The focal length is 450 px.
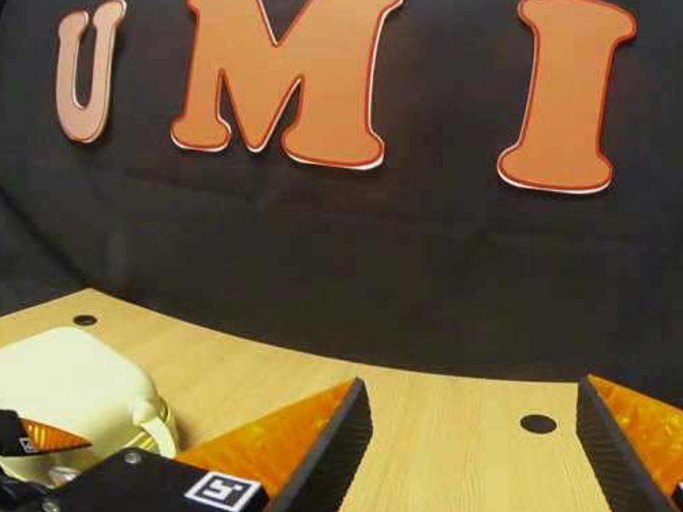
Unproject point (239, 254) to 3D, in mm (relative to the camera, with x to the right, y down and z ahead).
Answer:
(-161, -1, 692)

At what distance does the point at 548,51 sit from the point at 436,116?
0.167 m

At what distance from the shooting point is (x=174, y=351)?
2.399 ft

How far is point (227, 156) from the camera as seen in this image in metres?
0.630

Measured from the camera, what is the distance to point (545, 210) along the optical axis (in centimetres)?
51.9

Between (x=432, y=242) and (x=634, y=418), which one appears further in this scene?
(x=432, y=242)

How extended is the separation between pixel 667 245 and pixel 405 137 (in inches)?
15.28

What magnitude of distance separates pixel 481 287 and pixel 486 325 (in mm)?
71

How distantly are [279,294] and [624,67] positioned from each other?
60.9cm

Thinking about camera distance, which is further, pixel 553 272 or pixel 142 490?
pixel 553 272

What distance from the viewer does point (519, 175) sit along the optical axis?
51.2 centimetres

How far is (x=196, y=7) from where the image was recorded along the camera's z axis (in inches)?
22.02

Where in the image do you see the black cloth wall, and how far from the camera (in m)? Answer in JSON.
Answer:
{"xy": [465, 261], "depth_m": 0.581}

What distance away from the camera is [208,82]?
59.5cm

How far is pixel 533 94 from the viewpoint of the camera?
0.467 metres

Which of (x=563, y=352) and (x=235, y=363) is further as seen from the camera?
(x=235, y=363)

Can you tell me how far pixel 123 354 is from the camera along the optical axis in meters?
0.690

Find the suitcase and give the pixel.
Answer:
(55, 392)

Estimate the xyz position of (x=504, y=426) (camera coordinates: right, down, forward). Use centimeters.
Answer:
(21.3, 27.8, 56.1)
